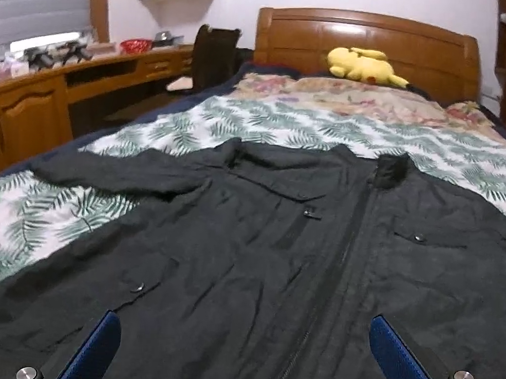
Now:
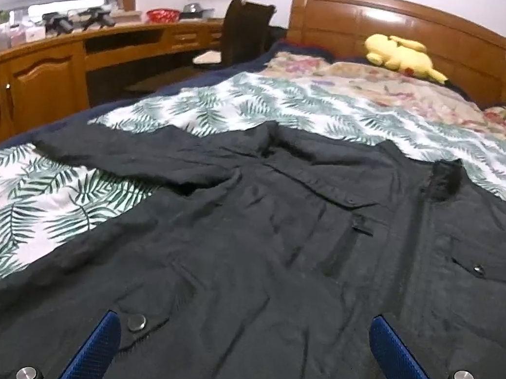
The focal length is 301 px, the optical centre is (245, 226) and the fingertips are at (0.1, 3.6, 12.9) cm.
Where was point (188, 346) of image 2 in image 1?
[172, 299]
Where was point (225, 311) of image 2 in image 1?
[200, 275]
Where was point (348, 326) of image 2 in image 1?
[295, 279]
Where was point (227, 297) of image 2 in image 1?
[201, 267]
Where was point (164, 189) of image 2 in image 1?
[150, 198]
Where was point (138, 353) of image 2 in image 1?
[138, 305]
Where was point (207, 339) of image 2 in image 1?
[187, 292]
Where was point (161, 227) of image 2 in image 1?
[151, 225]
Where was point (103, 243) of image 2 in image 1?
[106, 238]
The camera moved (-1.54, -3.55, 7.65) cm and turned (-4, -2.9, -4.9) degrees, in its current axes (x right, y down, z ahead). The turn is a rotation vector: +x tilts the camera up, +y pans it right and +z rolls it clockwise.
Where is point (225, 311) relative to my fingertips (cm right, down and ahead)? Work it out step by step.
Same point in image 1: (200, 275)
Lens distortion: small
Without the rotation = (200, 275) rotated by (4, 2.9, 4.9) degrees = (213, 250)
Shift in y = 250 - 311 = -61 px
Pixels from centre = 250 - 226 = 24 px
Depth = (focal length * move down - pixels from centre * move ahead) / shift = (301 * (-3.55) - 24 * 7.65) / (-61) = (-1068.55 - 183.6) / (-61) = -1252.15 / (-61) = 20.5 cm
Right of the camera: about -1.4 cm
Down from the camera: about 6.0 cm
Offset = (right, down, depth) - fingertips = (-1.4, 6.0, 20.5) - (0.1, 3.6, 12.9) = (-1.5, 2.4, 7.6) cm
Between the fingers? no
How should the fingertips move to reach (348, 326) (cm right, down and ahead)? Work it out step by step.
Same point in image 1: (295, 279)
Lens distortion: too large to triangulate
Depth: about 19.4 cm
Right of the camera: about 7.2 cm
Down from the camera: about 7.0 cm
Offset = (right, down, depth) - fingertips = (7.2, 7.0, 19.4) - (0.1, 3.6, 12.9) = (7.1, 3.4, 6.5) cm
Between the fingers? no
